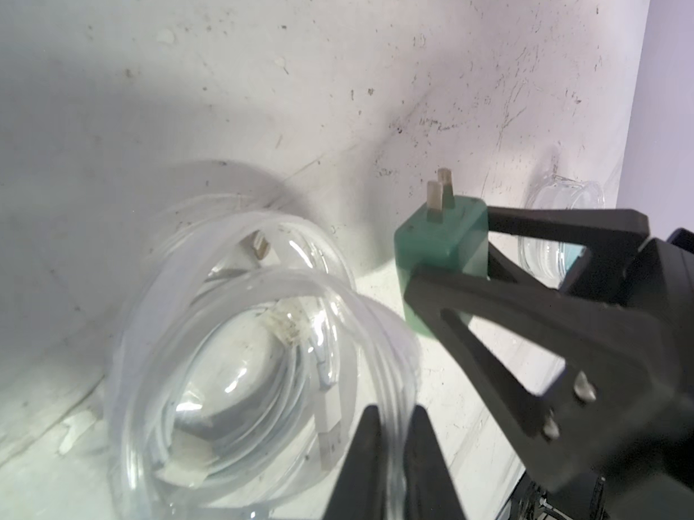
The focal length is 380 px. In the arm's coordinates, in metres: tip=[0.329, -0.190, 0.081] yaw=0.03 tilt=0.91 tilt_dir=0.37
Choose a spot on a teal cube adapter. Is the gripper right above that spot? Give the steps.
Teal cube adapter: at (441, 237)
Spot straight below the gripper: (273, 346)
Error right in the picture ≈ 0.050 m
Error up in the picture ≈ 0.032 m
Picture right, in the arm's axes = (cos(yaw), sin(yaw)) = (cos(0.03), sin(0.03)) = (1.000, 0.030)
Picture up, in the arm's axes = (-sin(yaw), cos(yaw)) = (-0.030, 1.000)
Move = error right · picture right + error up · picture up = 0.050 · (1.000, 0.030) + 0.032 · (-0.030, 1.000) = (0.049, 0.034) m
New position = tip + move = (0.329, -0.190) + (0.049, 0.034) = (0.378, -0.156) m
Length of the move = √(0.049² + 0.034²) = 0.060 m
Lined up (within 0.02 m)? 0.060 ≥ 0.02, so no
